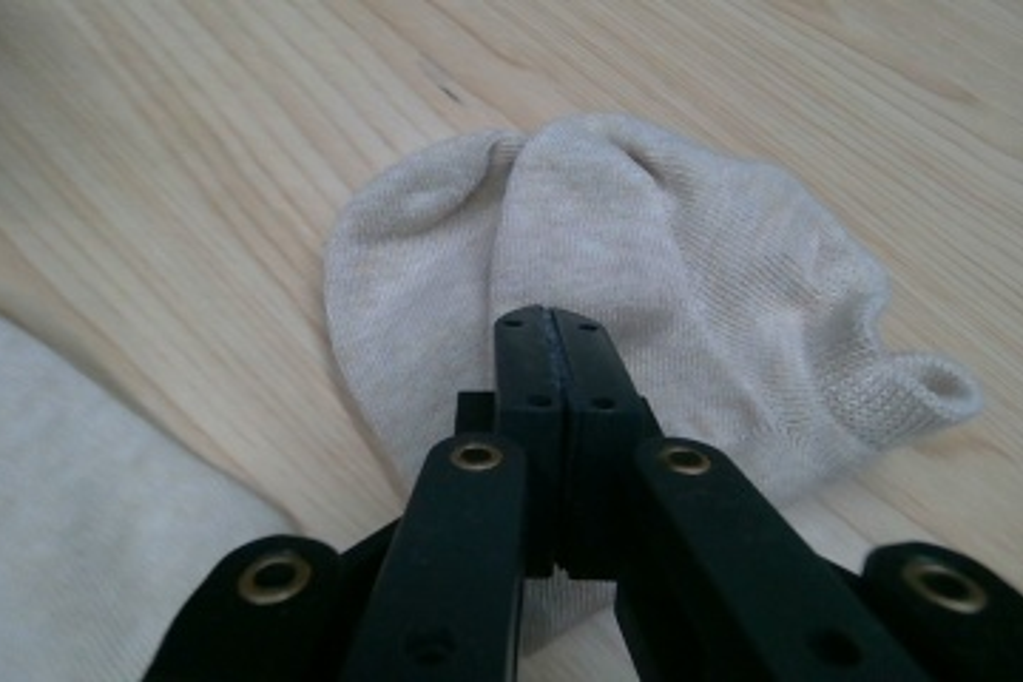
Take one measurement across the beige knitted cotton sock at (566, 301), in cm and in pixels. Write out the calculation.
Physical size ≈ 10.4 cm
Endpoints: (329, 288), (876, 318)
Size in the image = √((876 - 329)² + (318 - 288)²) = 548 px
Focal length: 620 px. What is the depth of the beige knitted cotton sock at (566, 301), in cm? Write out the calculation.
Depth = focal length × physical size / size in the image = 620 × 10.4 / 548 = 11.8 cm
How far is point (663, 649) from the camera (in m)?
0.065
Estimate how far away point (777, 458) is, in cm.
9.7
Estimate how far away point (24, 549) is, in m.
0.093
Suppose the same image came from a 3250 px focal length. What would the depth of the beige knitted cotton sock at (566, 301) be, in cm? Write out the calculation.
Depth = focal length × physical size / size in the image = 3250 × 10.4 / 548 = 61.7 cm
